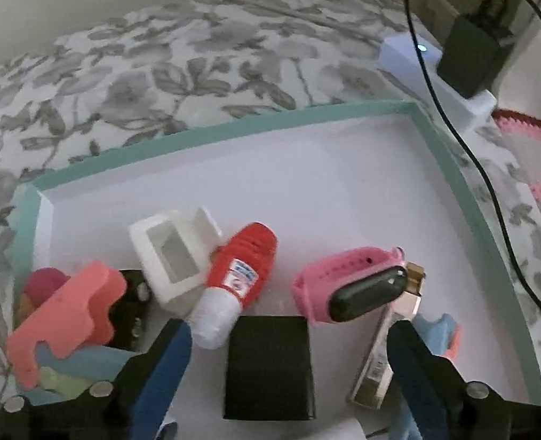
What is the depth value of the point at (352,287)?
129 millimetres
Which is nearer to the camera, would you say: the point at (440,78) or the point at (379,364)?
The point at (379,364)
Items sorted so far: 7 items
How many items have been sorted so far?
7 items
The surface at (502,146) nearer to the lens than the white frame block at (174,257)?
No
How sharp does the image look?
It looks somewhat soft and blotchy, with little fine detail.
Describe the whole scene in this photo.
A white tray with a pale green rim holds a mix of small objects, including red, pink, black and white ones. It rests on a grey and white patterned fabric. Dark gripper fingers reach in from the bottom edge, and a thin black cord runs down the right side.
